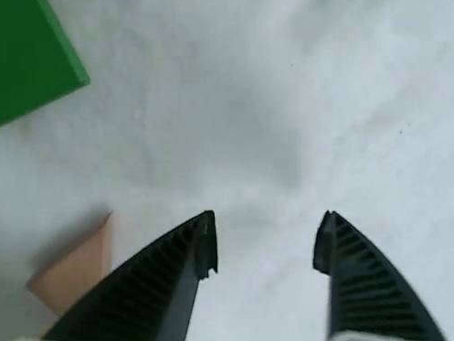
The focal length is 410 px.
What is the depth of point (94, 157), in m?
0.123
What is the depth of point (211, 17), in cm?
11.9
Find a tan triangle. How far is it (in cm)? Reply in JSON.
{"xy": [79, 265], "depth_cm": 12.4}
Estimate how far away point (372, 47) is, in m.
0.127
